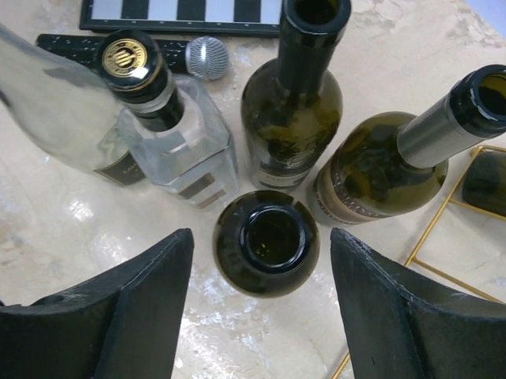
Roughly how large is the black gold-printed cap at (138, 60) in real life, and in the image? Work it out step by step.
Actual size ≈ 2.7 cm
Opposite edges: (108, 86), (157, 45)
Apparent size = sqrt((157 - 108)^2 + (86 - 45)^2) = 64 px
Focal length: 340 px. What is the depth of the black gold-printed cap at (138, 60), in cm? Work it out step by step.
Depth = focal length * actual size / apparent size = 340 * 2.7 / 64 = 14.3 cm
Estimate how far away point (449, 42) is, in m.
0.46
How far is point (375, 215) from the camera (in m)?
0.26
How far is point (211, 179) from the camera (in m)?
0.28
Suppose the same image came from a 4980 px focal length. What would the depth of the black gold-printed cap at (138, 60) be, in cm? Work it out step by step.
Depth = focal length * actual size / apparent size = 4980 * 2.7 / 64 = 210.1 cm
